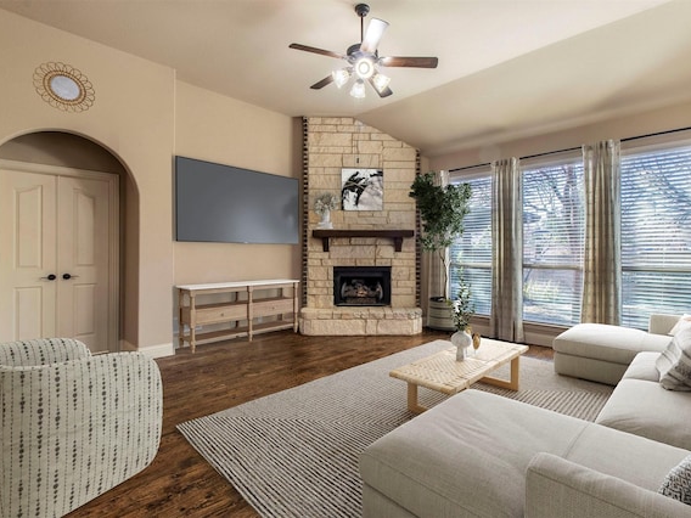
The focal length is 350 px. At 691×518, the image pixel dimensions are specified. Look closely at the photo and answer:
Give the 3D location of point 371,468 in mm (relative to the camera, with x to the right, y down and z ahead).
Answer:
(103, 808, 1356)

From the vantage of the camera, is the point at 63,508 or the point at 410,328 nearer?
the point at 63,508

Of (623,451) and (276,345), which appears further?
(276,345)

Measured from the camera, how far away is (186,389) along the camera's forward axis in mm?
3098

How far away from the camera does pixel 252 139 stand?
16.5ft

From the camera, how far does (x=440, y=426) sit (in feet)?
4.83

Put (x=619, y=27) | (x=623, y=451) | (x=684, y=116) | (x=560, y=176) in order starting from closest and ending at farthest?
(x=623, y=451), (x=619, y=27), (x=684, y=116), (x=560, y=176)

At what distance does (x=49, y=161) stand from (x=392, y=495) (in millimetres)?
4552

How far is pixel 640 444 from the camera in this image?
127 centimetres

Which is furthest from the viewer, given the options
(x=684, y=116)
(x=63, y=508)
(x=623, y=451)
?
(x=684, y=116)

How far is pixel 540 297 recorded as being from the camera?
14.9 feet

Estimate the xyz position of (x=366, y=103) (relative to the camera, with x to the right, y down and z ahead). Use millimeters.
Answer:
(301, -2138, 4862)

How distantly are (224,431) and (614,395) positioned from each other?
2.38 m

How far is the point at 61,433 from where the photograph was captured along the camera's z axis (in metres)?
1.50

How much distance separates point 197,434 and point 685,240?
189 inches

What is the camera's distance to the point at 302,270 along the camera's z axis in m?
5.48

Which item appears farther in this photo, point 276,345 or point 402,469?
point 276,345

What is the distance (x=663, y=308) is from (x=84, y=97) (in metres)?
6.30

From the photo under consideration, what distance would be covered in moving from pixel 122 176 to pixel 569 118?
538 centimetres

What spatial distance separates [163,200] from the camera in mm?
4085

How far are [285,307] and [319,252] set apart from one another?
967 millimetres

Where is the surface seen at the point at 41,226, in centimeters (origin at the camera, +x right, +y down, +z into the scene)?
(-312, -33, 380)

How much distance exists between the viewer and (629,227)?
3.82 meters
